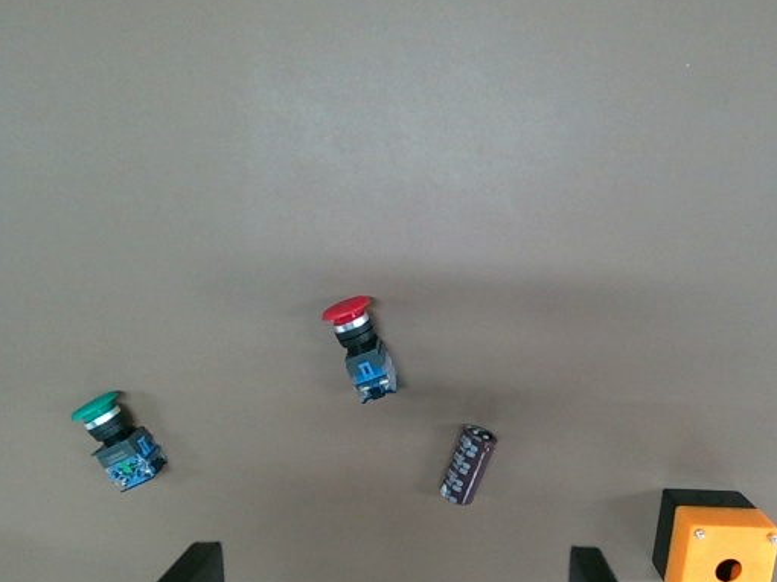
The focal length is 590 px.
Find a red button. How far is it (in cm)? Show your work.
Location: (343, 313)
Edge pixels: (324, 320), (370, 302)
Size in pixels = √((370 - 324)² + (320 - 302)²) = 49 px
Physical size ≈ 3.7 cm
Distance = focal length · physical size / size in pixels = 590 · 3.7 / 49 = 44.6 cm
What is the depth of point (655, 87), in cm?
43.9
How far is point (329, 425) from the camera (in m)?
0.505
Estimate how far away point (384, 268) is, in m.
0.472
